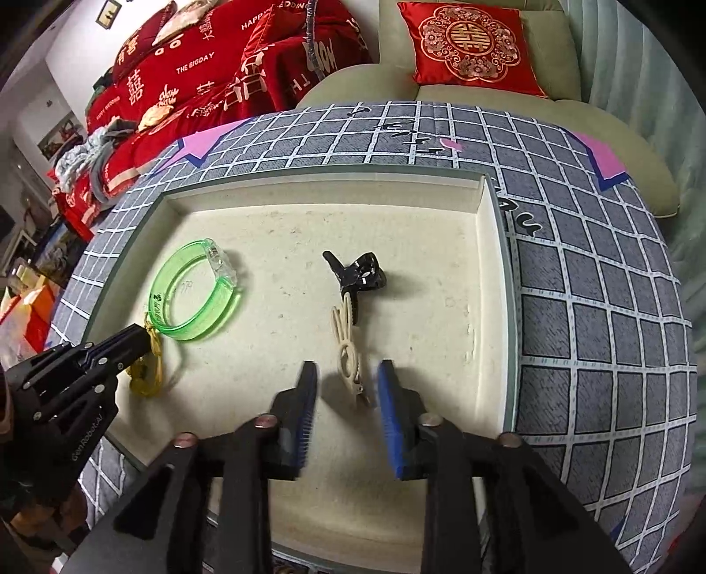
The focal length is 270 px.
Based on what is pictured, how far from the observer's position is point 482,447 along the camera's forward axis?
0.061 meters

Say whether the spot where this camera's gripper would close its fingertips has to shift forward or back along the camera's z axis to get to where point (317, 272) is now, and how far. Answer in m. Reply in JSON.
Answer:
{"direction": "forward", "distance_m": 0.035}

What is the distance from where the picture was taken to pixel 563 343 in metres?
0.117

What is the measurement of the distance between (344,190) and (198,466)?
17.8 centimetres

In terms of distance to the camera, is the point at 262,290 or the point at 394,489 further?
the point at 262,290

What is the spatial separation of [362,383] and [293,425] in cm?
6.0

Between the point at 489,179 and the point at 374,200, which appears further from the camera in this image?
the point at 374,200

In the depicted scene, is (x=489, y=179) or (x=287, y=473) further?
(x=489, y=179)

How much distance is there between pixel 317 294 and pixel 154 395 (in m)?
0.134

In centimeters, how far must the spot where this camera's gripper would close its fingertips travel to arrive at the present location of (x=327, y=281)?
5.8

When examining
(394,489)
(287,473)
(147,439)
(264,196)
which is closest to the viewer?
(287,473)

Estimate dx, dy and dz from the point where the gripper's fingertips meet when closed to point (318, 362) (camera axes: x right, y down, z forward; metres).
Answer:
(-0.015, -0.005, 0.009)

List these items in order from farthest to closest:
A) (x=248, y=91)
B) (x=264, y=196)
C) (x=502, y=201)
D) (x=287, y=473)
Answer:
1. (x=248, y=91)
2. (x=264, y=196)
3. (x=502, y=201)
4. (x=287, y=473)

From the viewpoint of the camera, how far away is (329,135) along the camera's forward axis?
0.250 m

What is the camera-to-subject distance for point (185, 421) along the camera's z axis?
0.134 metres

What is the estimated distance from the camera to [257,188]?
19.2 cm

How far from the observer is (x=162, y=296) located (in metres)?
0.175

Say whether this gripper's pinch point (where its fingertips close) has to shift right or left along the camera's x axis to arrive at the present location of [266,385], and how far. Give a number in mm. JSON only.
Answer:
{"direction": "left", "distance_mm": 44}

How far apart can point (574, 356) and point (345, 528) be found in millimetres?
152

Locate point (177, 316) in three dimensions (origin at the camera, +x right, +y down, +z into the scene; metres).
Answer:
(-0.122, 0.010, 0.170)

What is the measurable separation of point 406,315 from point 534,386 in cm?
8.1

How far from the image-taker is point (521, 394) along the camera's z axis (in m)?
0.112

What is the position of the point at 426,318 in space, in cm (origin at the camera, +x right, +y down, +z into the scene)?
(4.3, 0.8, 13.9)

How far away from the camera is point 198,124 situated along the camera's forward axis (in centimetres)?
72.3

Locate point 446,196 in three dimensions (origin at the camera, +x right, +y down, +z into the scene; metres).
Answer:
(0.066, -0.069, 0.160)

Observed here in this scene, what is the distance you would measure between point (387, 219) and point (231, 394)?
0.146 meters

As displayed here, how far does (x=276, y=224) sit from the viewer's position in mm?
192
